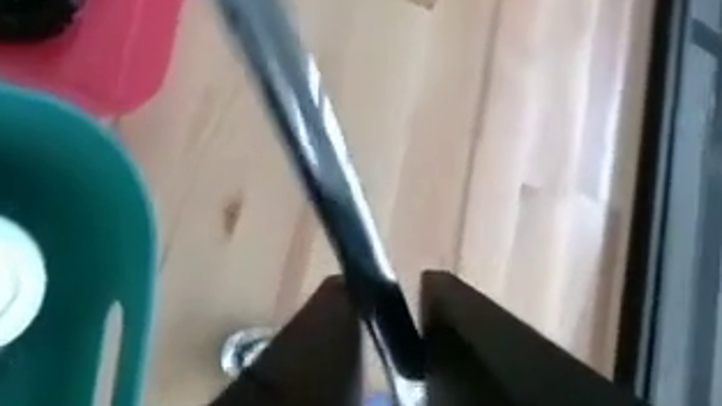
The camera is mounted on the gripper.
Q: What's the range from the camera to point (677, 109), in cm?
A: Estimated at 54.8 centimetres.
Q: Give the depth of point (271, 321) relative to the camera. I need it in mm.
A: Point (271, 321) sits about 393 millimetres away.
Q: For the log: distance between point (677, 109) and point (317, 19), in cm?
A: Somewhere around 28.0 centimetres.
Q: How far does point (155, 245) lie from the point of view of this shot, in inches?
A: 9.9 inches or so.
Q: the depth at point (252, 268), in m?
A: Point (252, 268) sits about 0.392 metres away.
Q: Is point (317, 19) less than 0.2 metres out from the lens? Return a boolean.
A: false
